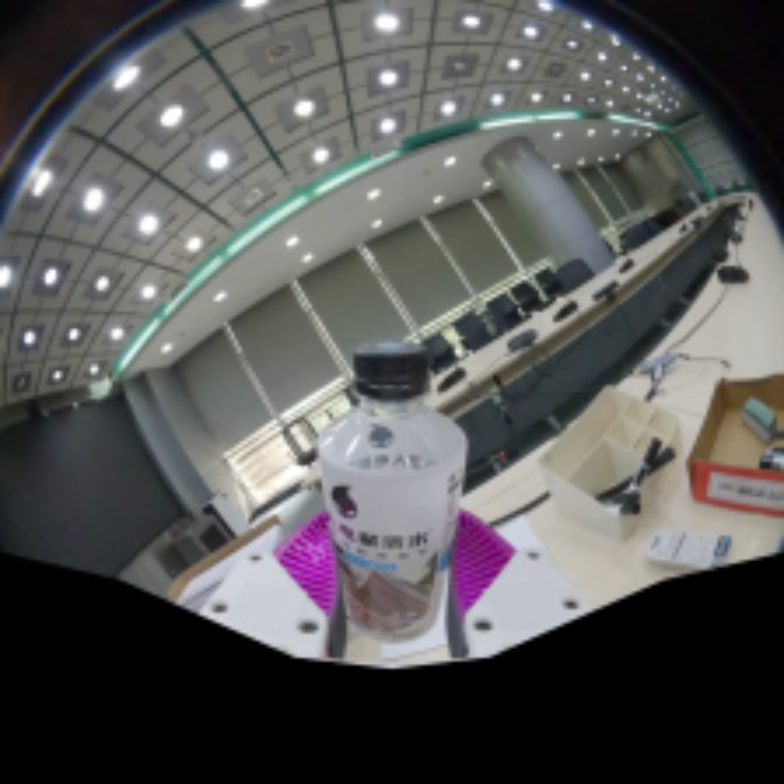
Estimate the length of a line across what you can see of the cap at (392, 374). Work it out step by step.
Real size ≈ 1.7 cm
Endpoints: (392, 344), (392, 400)
Apparent size = 400 - 344 = 56 px
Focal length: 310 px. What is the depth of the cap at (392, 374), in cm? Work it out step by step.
Distance from the camera = focal length × real size / apparent size = 310 × 1.7 / 56 = 9.4 cm
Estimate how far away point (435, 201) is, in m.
4.70
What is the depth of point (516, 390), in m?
1.87
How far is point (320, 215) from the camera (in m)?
3.24
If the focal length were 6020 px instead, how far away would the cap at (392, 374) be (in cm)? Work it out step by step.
Distance from the camera = focal length × real size / apparent size = 6020 × 1.7 / 56 = 182.8 cm
